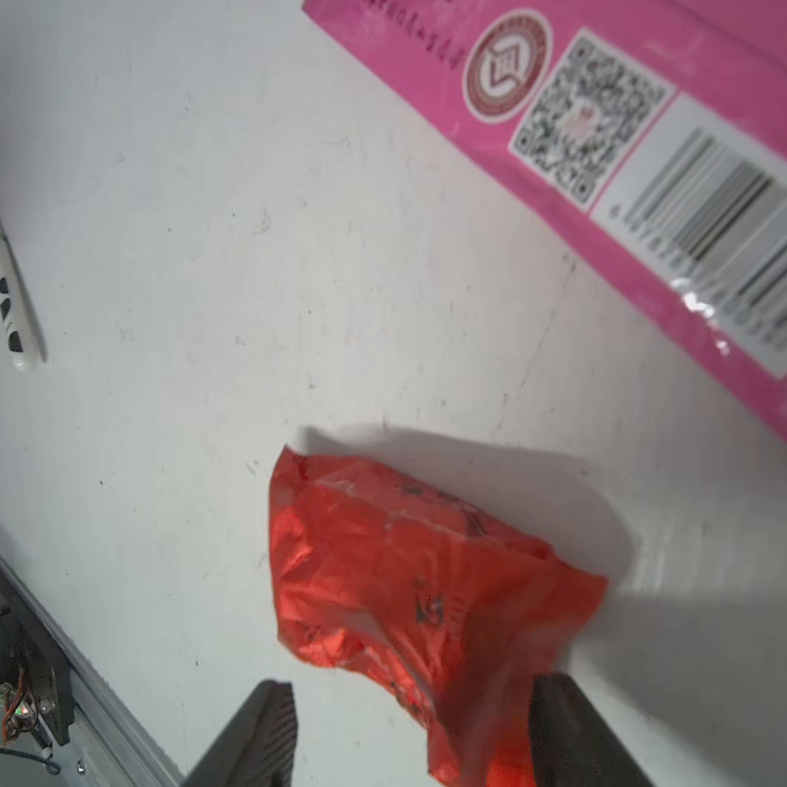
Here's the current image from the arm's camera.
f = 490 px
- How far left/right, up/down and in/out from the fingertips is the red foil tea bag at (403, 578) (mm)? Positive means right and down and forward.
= [+4, -14, +12]
